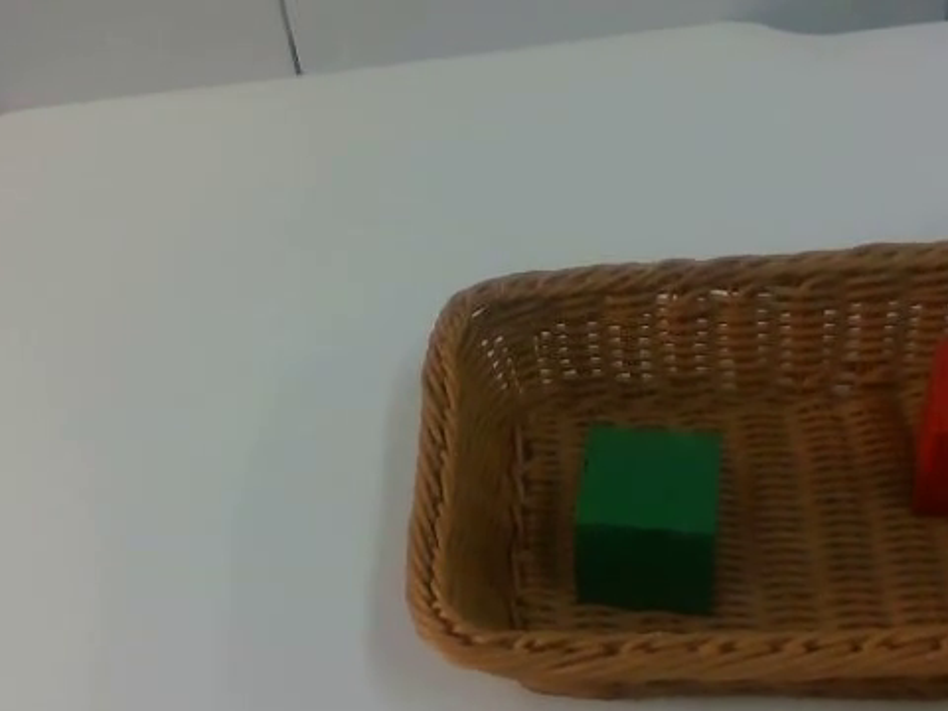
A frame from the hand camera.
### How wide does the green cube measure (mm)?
Around 48 mm across.

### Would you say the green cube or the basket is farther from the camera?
That would be the basket.

